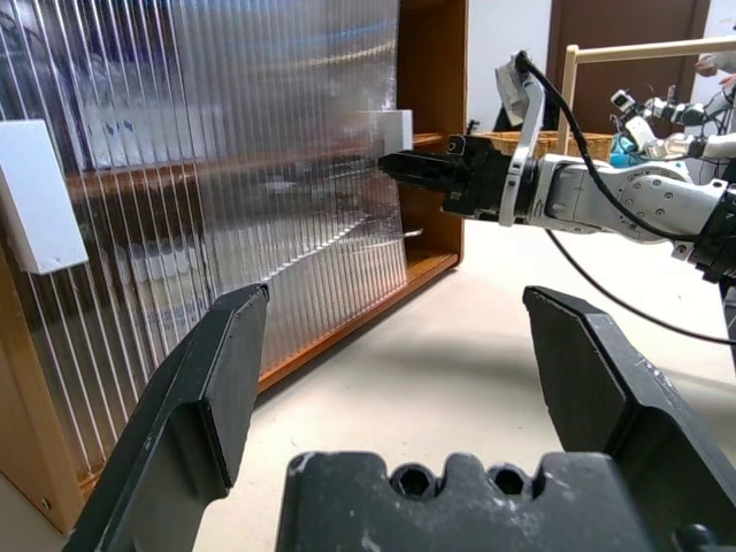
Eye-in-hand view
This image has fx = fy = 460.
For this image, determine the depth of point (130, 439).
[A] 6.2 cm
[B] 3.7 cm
A
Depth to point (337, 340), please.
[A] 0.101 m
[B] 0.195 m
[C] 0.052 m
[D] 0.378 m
D
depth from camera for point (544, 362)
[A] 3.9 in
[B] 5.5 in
A
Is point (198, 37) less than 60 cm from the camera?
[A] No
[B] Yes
B
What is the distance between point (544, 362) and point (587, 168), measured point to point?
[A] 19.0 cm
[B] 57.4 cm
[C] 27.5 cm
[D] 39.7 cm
C
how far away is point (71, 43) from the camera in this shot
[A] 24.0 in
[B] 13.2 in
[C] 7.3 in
C
